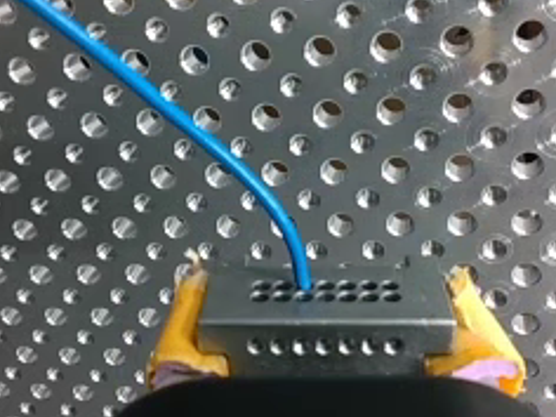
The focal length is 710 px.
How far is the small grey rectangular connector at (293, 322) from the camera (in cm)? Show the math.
True size ≈ 4.0 cm
Opposite edges: (201, 321), (453, 324)
Apparent size = √((453 − 201)² + (324 − 321)²) = 252 px
Distance = focal length × true size / apparent size = 710 × 4.0 / 252 = 11.3 cm
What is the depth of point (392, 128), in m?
0.220
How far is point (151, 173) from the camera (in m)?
0.244
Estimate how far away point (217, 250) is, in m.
0.255
